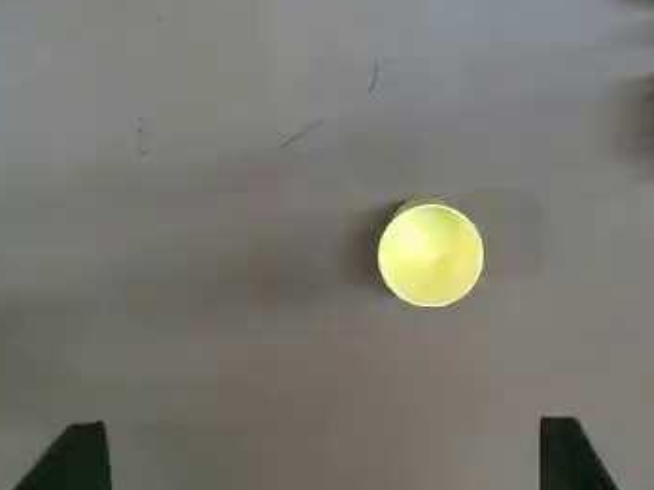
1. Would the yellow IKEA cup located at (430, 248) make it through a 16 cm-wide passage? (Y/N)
Y
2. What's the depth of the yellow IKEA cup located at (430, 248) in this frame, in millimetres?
540 mm
